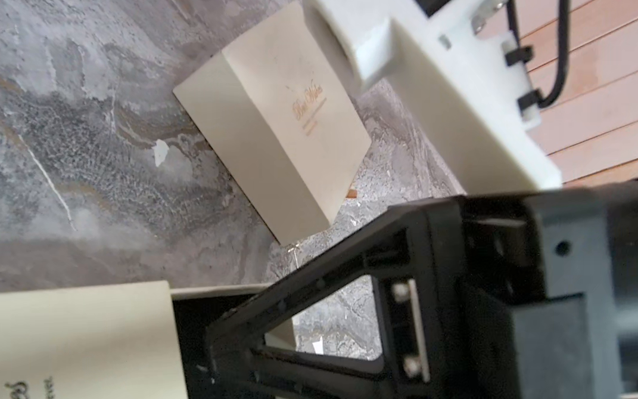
Between pixel (2, 247) and pixel (80, 356), the one that comes first in depth is pixel (80, 356).
Measured in 3D, the distance from pixel (411, 248) to pixel (212, 107) is 125 millimetres.
The vector from pixel (324, 325) to pixel (132, 265) has a length of 120 millimetres.
